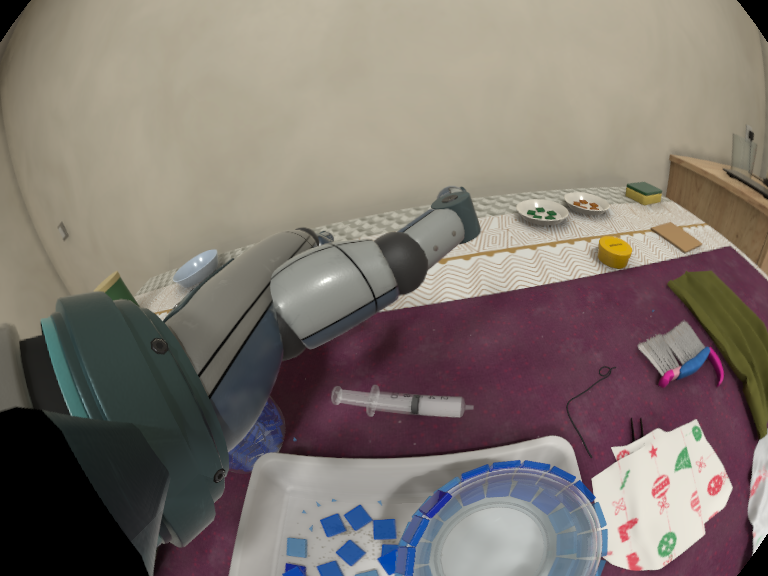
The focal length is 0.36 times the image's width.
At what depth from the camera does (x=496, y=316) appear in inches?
10.78

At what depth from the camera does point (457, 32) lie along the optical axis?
38.9 centimetres

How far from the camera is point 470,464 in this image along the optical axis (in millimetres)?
145

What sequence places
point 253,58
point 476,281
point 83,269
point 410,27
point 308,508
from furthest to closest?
1. point 83,269
2. point 253,58
3. point 410,27
4. point 476,281
5. point 308,508

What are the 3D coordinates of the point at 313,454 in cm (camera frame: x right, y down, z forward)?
(-5.8, 13.8, 19.3)

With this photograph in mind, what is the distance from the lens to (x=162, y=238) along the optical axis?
2.281ft

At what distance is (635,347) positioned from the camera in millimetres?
187

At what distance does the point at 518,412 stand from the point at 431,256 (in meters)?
0.169

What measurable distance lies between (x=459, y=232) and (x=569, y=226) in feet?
1.377

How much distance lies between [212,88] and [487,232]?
2.315 feet

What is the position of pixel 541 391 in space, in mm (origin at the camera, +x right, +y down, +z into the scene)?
(132, 87, 193)

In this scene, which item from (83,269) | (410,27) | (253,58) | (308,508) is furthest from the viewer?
(83,269)

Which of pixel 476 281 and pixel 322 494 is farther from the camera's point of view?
pixel 476 281

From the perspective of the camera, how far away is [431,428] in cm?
19.5

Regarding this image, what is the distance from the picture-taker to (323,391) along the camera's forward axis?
0.246m

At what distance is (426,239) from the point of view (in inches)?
3.63

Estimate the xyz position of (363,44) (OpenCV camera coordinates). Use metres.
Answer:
(-0.043, -0.513, 0.417)

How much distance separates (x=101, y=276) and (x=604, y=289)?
65.88 inches

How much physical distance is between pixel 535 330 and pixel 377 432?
17.9 centimetres

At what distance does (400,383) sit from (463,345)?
0.234ft

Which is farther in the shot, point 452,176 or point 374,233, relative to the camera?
point 452,176

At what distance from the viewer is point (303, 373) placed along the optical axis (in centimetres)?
26.8
